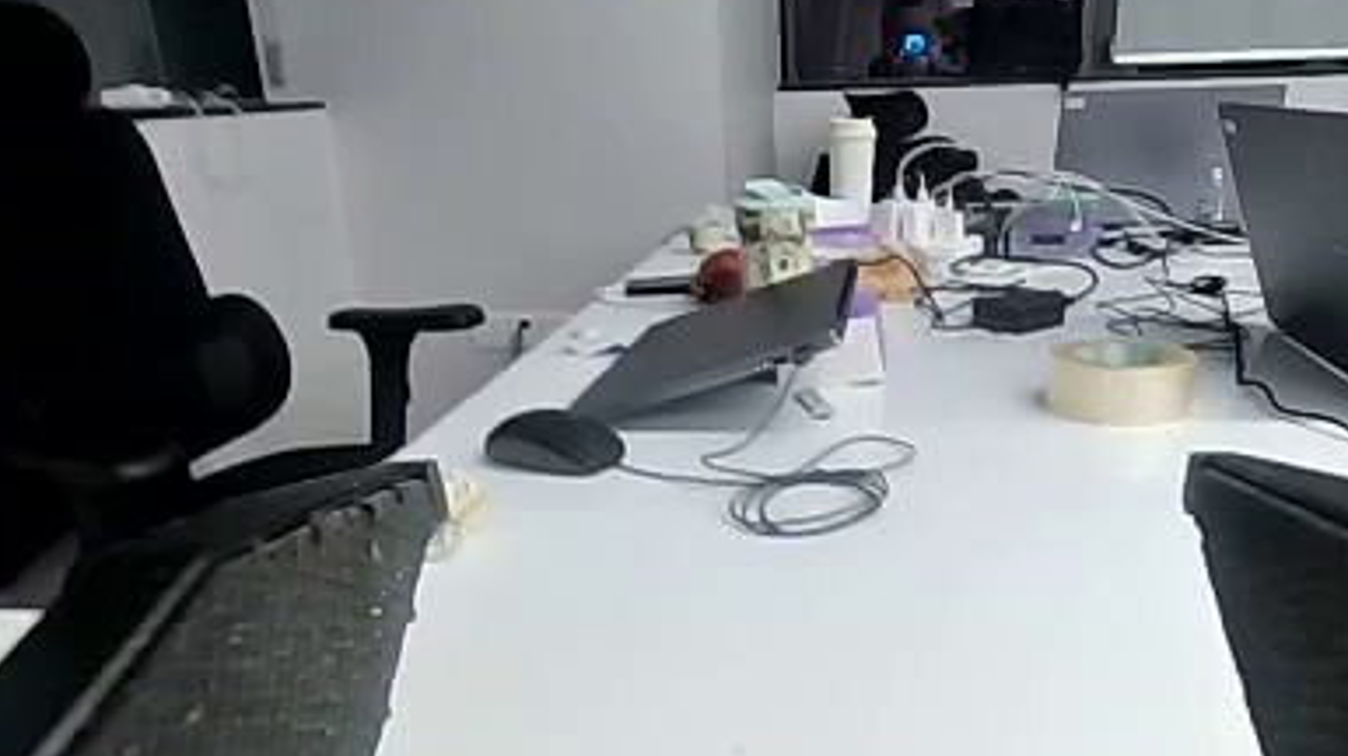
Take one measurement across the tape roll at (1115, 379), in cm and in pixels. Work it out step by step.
Actual span ~ 10.2 cm
Edge pixels: (1052, 383), (1192, 383)
Span in pixels = 1192 - 1052 = 140 px
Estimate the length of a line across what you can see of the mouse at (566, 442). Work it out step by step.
Actual span ~ 9.4 cm
Edge pixels: (488, 442), (621, 442)
Span in pixels = 621 - 488 = 133 px
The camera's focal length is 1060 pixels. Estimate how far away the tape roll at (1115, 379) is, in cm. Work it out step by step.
Depth = focal length * actual span / span in pixels = 1060 * 10.2 / 140 = 77.2 cm
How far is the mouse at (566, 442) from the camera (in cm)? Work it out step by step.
Depth = focal length * actual span / span in pixels = 1060 * 9.4 / 133 = 74.9 cm
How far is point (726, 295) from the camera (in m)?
1.16
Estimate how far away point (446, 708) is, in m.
0.46
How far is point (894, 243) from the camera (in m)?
1.28
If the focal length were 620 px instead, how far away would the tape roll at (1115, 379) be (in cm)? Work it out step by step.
Depth = focal length * actual span / span in pixels = 620 * 10.2 / 140 = 45.2 cm
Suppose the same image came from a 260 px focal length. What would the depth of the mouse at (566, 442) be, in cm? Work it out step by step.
Depth = focal length * actual span / span in pixels = 260 * 9.4 / 133 = 18.4 cm
